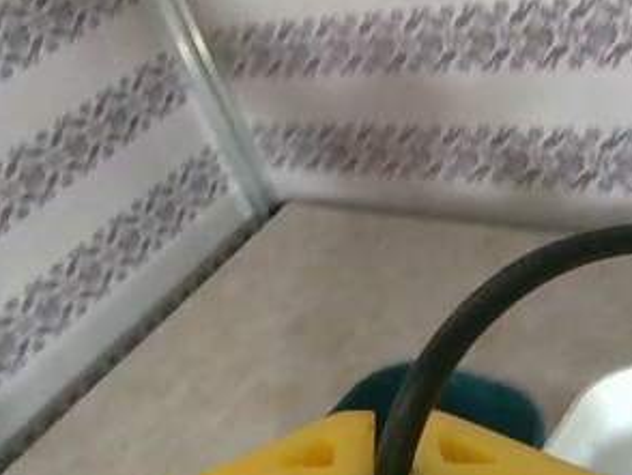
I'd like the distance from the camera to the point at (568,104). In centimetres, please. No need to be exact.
roughly 76 cm
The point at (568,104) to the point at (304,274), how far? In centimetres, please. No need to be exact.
roughly 35 cm
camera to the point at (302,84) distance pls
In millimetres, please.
roughly 967 mm
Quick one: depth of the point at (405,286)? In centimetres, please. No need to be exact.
roughly 85 cm
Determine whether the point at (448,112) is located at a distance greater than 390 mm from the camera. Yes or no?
yes
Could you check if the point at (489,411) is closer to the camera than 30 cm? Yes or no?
no
